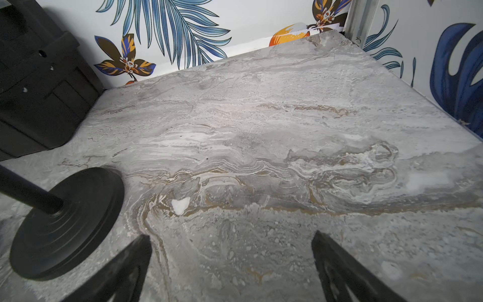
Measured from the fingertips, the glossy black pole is 0.21 m away.
